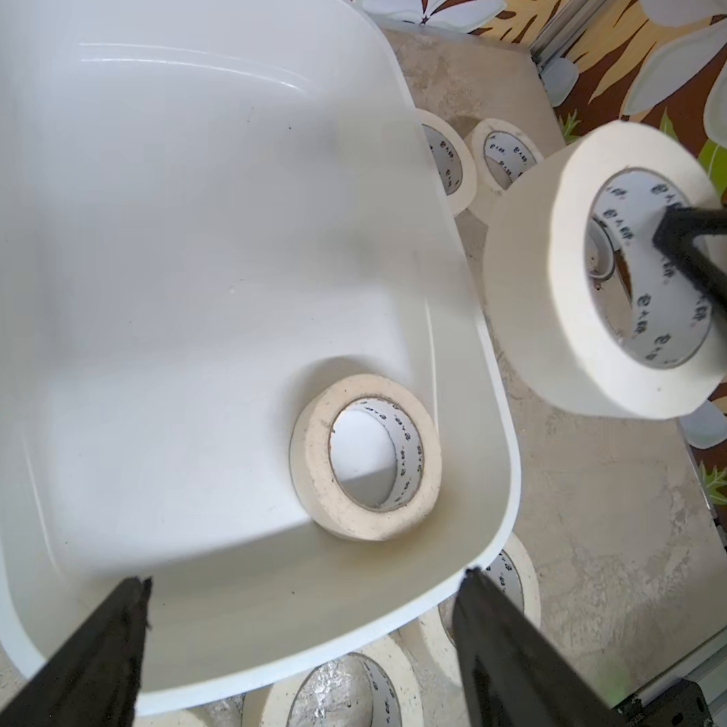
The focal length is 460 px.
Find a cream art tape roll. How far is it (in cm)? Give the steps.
Position in the image: (648, 368)
Edge pixels: (588, 134), (622, 416)
Span in pixels = √((622 − 588)² + (416 − 134)²) = 284 px
Actual span ≈ 10.8 cm
Distance = focal length × actual span ÷ span in pixels = 460 × 10.8 ÷ 284 = 17.5 cm
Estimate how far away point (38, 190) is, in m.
0.340
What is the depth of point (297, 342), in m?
0.385
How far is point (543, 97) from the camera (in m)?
0.642
